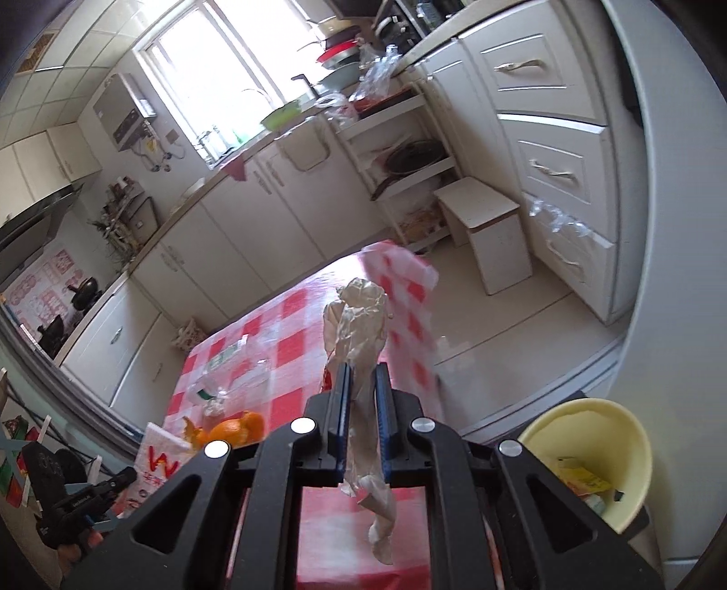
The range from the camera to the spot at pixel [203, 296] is 1.477 metres.
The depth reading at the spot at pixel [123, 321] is 1.158 metres.
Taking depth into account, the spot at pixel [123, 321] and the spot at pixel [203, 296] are 0.548 metres apart.
